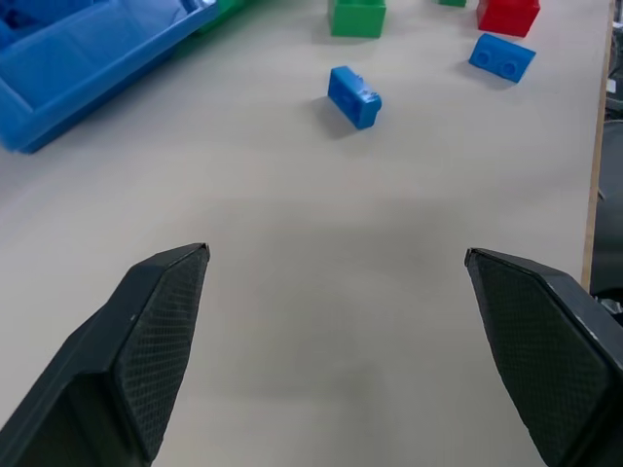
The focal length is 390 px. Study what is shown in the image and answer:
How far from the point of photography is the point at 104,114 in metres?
0.188

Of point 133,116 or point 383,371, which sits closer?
point 383,371

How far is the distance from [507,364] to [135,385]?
7.2 centimetres

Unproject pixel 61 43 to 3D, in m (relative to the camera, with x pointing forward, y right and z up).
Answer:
(0.148, -0.098, 0.075)

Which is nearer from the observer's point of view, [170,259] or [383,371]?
[170,259]

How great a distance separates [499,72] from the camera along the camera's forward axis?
8.78 inches

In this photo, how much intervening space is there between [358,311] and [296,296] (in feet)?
0.070

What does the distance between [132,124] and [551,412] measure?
19.5 centimetres

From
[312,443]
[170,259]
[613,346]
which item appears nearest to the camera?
[613,346]

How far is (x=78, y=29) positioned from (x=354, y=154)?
0.127 m

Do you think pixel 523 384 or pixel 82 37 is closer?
pixel 523 384

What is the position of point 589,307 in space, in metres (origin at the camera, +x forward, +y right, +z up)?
(0.065, 0.048, -0.013)

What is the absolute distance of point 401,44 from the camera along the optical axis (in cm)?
24.3

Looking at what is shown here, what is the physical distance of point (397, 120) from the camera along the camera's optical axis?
0.652ft

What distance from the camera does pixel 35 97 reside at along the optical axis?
0.459 ft

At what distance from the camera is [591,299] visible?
67 mm

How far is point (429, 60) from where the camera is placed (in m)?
0.234

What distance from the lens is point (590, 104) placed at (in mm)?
211

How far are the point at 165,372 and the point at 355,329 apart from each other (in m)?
0.067

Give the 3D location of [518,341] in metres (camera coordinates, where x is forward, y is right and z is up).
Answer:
(0.077, 0.042, -0.022)

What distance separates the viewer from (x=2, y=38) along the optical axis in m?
0.139

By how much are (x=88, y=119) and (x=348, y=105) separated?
0.129m

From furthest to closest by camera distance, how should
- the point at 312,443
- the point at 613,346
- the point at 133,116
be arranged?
the point at 133,116
the point at 312,443
the point at 613,346
